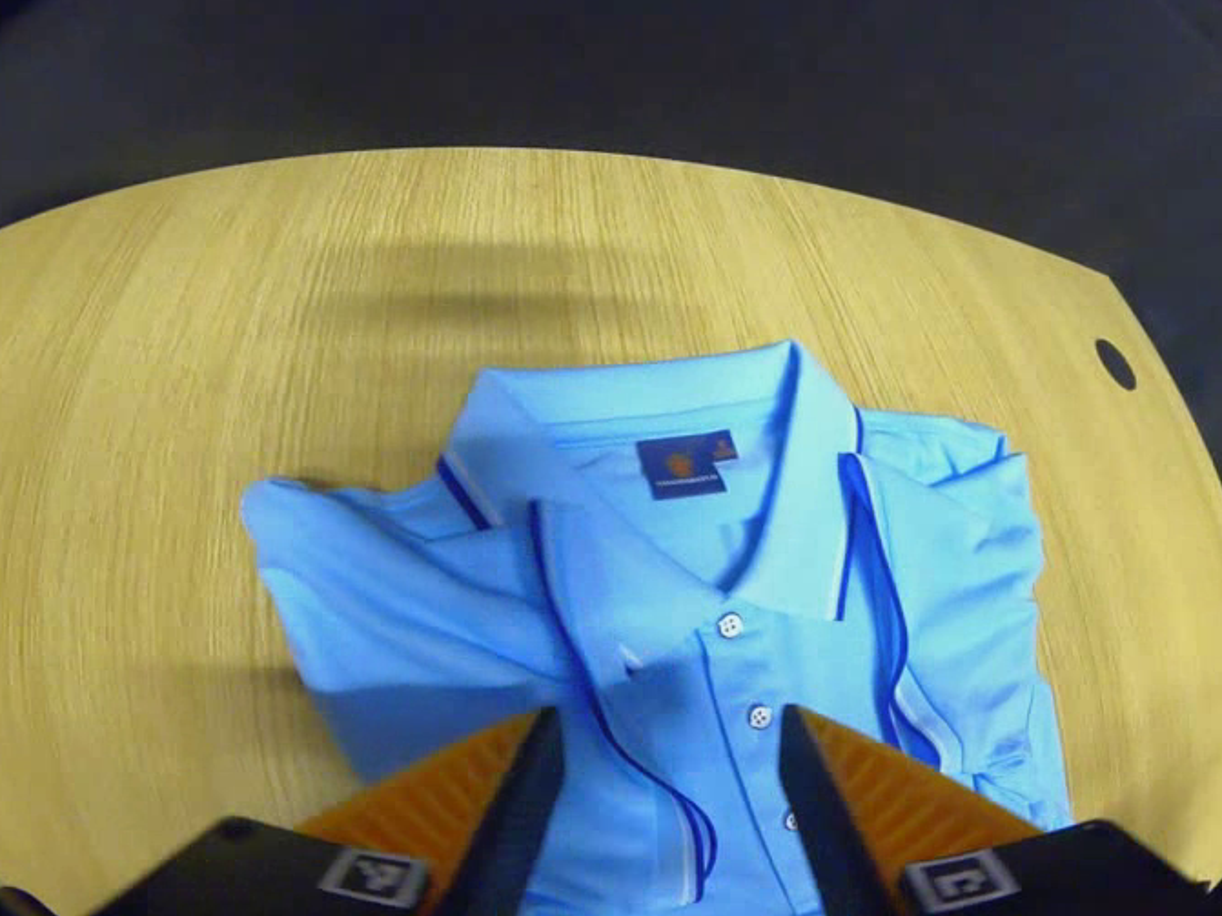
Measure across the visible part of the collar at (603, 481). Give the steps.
Real size ≈ 14.8 cm
Opposite edges: (449, 483), (838, 479)
Apparent size = sqrt((838 - 449)^2 + (483 - 479)^2) = 389 px
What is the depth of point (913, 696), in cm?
19.3
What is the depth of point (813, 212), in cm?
33.3
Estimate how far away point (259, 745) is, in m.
0.14
